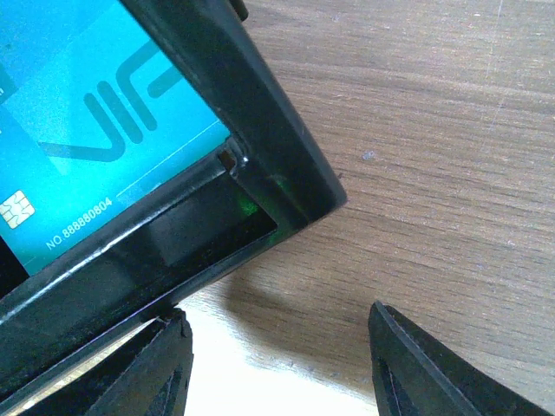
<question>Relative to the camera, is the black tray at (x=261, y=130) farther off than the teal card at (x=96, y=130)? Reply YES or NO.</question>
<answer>NO.</answer>
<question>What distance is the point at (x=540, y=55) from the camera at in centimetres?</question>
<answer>8.7 cm.</answer>
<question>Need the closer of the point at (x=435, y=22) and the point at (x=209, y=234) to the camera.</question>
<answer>The point at (x=209, y=234).</answer>
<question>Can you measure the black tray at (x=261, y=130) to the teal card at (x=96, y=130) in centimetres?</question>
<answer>6.7 cm.</answer>
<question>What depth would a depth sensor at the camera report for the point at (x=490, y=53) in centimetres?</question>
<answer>9.0 cm.</answer>
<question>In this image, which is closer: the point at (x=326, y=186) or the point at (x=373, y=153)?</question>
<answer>The point at (x=326, y=186).</answer>
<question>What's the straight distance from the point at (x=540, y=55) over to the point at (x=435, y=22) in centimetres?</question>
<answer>2.8 cm.</answer>
